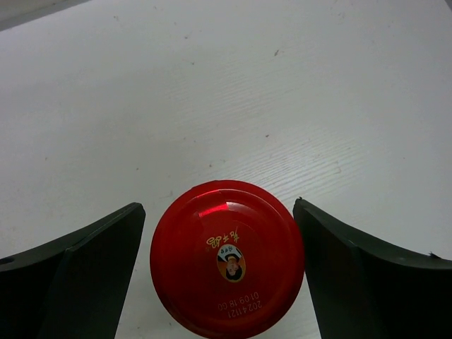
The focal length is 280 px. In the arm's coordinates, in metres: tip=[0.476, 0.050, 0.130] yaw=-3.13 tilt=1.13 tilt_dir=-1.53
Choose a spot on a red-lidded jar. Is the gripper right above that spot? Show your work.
Red-lidded jar: at (227, 258)
Going straight down, the gripper lands at: (217, 208)
Offset right in the picture ≈ 0.007 m
Offset up in the picture ≈ -0.024 m
Picture right, in the arm's axes = (cos(yaw), sin(yaw)) = (cos(-3.13), sin(-3.13)) = (-1.000, -0.012)
Picture up, in the arm's axes = (-sin(yaw), cos(yaw)) = (0.012, -1.000)
Move = offset right × picture right + offset up × picture up = 0.007 × (-1.000, -0.012) + (-0.024) × (0.012, -1.000) = (-0.007, 0.024) m
New position = tip + move = (0.476, 0.050) + (-0.007, 0.024) = (0.469, 0.074) m
Length of the move = √((-0.007)² + 0.024²) = 0.025 m
Lined up (within 0.02 m)? 0.025 ≥ 0.02, so no
